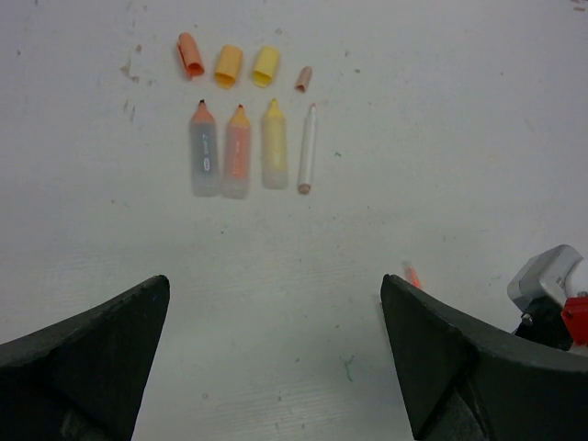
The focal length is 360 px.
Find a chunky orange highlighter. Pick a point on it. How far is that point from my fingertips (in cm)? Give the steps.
Where the fingertips would meet: pixel (279, 282), depth ~ 14.8 cm
Chunky orange highlighter: pixel (237, 149), depth ~ 35.9 cm
Forward = object depth - fingertip depth = 35.9 - 14.8 = 21.1 cm
Right of the fingertips ~ -5.4 cm
Down from the fingertips ~ -9.9 cm
Straight-line distance = sqrt(forward**2 + right**2 + down**2) = sqrt(21.1**2 + (-5.4)**2 + (-9.9)**2) = 23.9 cm
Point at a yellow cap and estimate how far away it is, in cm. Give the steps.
Pixel: (268, 59)
Edges: (259, 85), (272, 47)
Size in the image = sqrt((272 - 259)**2 + (85 - 47)**2) = 40 px
Actual size ~ 4.5 cm
Depth = focal length * actual size / size in the image = 360 * 4.5 / 40 = 40.5 cm
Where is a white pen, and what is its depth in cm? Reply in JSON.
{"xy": [309, 140], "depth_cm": 40.0}
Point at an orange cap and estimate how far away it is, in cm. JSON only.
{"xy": [193, 63], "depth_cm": 37.3}
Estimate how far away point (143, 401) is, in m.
0.287
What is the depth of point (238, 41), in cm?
41.0
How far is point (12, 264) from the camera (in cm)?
28.6
